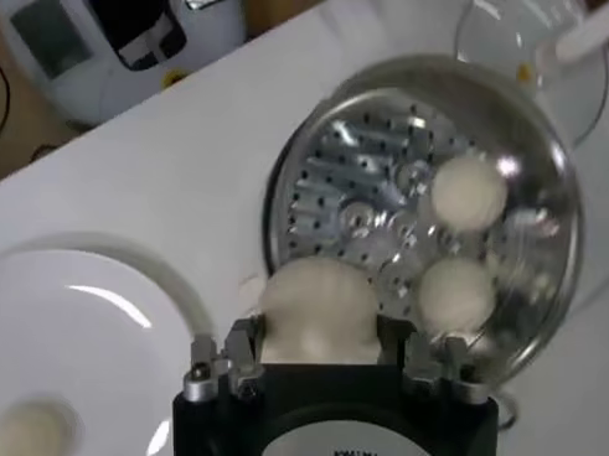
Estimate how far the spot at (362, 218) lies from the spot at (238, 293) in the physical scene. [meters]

The 3D distance between the spot at (238, 293) and the spot at (362, 218) comes to 0.204 meters.

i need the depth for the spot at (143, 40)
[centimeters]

The z-distance from the camera to the spot at (143, 40) is 96.1 centimeters.

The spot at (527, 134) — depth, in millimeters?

In this image, the depth of the spot at (527, 134) is roughly 398 millimeters.

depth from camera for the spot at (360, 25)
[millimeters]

The distance between the lens and the spot at (360, 25) is 578 millimeters.

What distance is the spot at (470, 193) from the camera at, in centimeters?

The estimated depth of the spot at (470, 193) from the camera is 39.8 centimeters.

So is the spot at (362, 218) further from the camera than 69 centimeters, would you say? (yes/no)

No.

